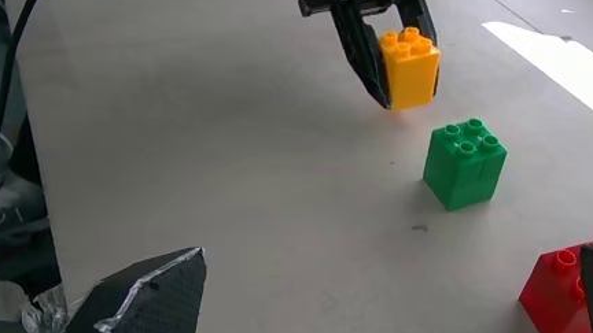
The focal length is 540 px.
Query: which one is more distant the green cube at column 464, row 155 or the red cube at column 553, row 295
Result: green cube
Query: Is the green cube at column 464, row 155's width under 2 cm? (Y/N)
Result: N
